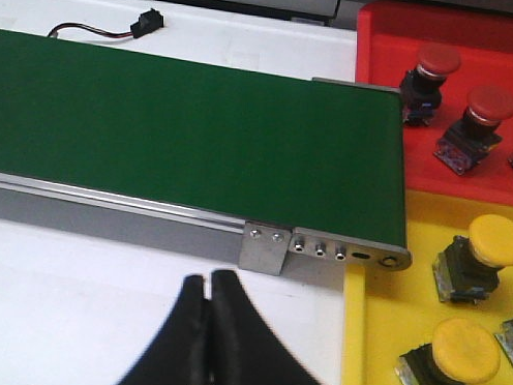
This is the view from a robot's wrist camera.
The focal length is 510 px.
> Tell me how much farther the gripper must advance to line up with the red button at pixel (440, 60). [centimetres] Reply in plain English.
The axial distance from the jaws to the red button at pixel (440, 60) is 35.4 centimetres.
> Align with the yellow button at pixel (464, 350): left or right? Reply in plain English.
The yellow button at pixel (464, 350) lies to the gripper's right.
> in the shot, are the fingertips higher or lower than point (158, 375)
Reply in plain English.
In the shot, the fingertips appear higher than point (158, 375).
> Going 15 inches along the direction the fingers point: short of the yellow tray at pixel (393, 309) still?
No
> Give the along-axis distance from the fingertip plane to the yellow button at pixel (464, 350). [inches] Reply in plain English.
The forward distance from the fingertips along the gripper's axis to the yellow button at pixel (464, 350) is 5.7 inches.
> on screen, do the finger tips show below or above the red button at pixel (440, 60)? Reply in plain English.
The finger tips appear below the red button at pixel (440, 60) in the image.
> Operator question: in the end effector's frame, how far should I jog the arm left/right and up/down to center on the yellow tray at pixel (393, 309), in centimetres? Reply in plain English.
The in-plane displacement from the gripper axis to the yellow tray at pixel (393, 309) amounts to 13.8 centimetres to the right and 16.3 centimetres down.
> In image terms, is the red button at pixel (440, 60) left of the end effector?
No
